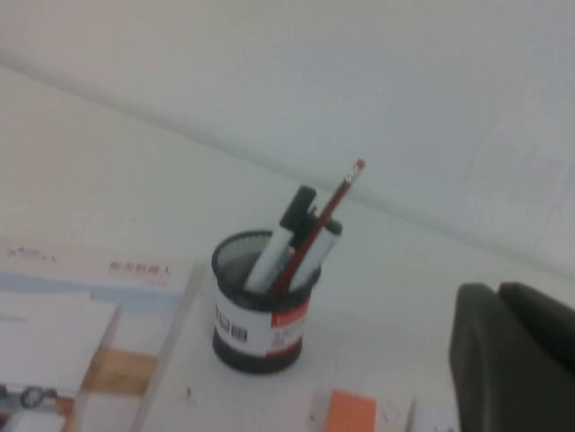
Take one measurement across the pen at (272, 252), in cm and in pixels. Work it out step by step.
Real size ~ 10.1 cm
Opposite edges: (252, 291), (308, 187)
Size in the image = sqrt((308 - 252)**2 + (291 - 187)**2) = 118 px
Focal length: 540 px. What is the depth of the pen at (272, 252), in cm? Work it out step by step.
Depth = focal length * real size / size in the image = 540 * 10.1 / 118 = 46.2 cm
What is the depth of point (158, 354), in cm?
51.5
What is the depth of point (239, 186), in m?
0.804
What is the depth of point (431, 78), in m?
0.660
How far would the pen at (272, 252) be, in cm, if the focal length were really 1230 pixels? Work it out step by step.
Depth = focal length * real size / size in the image = 1230 * 10.1 / 118 = 105.3 cm
